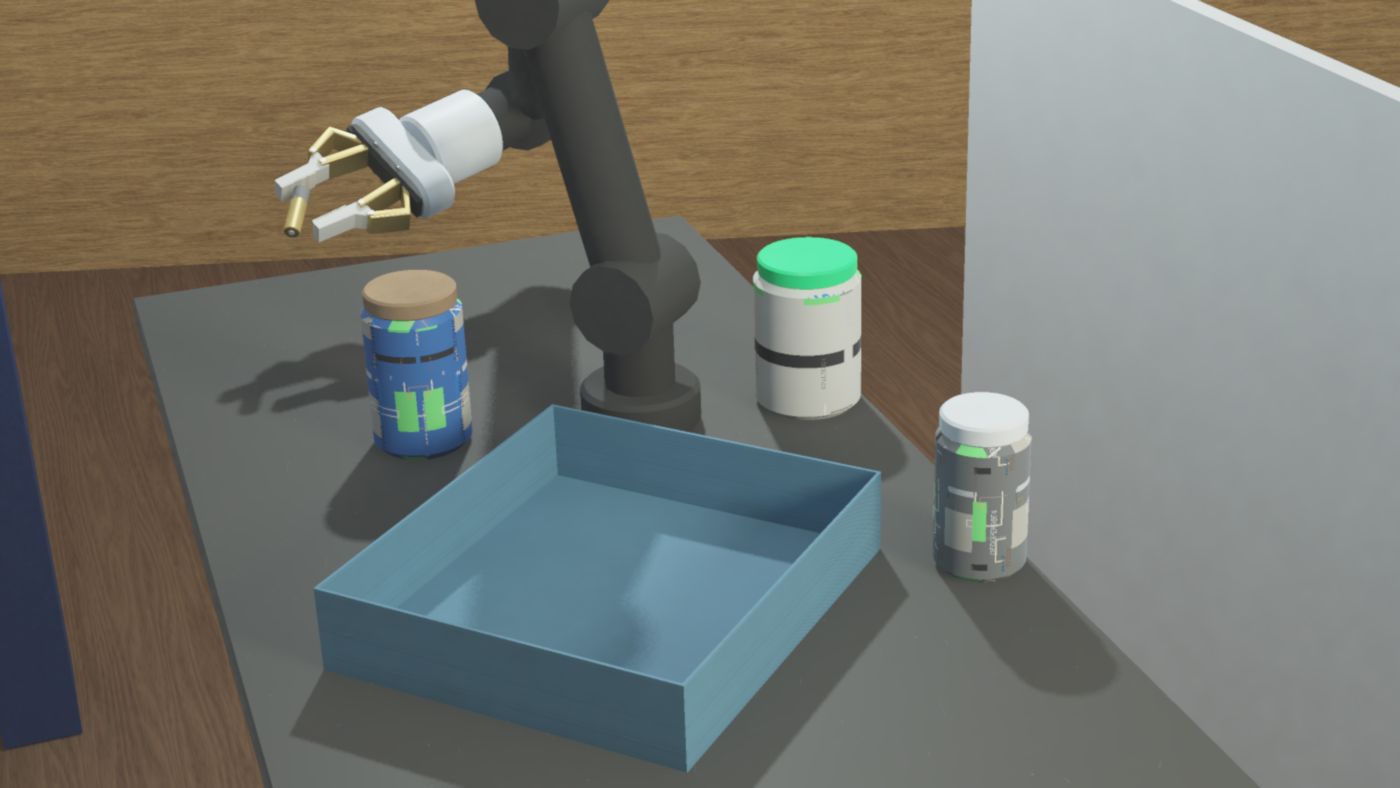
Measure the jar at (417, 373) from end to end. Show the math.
Real span: about 15.1 cm
Edges: (407, 270), (426, 459)
Span in the image = sqrt((426 - 407)^2 + (459 - 270)^2) = 190 px
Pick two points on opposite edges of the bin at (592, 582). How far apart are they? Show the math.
Real span: about 30.2 cm
Edges: (378, 539), (811, 627)
Span in the image = sqrt((811 - 378)^2 + (627 - 539)^2) = 442 px
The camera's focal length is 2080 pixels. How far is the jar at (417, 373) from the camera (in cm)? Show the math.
Depth = focal length * real span / span in the image = 2080 * 15.1 / 190 = 165.3 cm
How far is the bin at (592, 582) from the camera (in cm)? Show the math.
Depth = focal length * real span / span in the image = 2080 * 30.2 / 442 = 142.1 cm
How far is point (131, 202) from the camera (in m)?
4.351
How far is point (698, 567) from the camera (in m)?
1.488
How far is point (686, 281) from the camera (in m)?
1.662
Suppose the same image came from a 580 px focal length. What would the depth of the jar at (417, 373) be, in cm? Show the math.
Depth = focal length * real span / span in the image = 580 * 15.1 / 190 = 46.1 cm
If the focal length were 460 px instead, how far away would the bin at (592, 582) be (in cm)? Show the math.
Depth = focal length * real span / span in the image = 460 * 30.2 / 442 = 31.4 cm
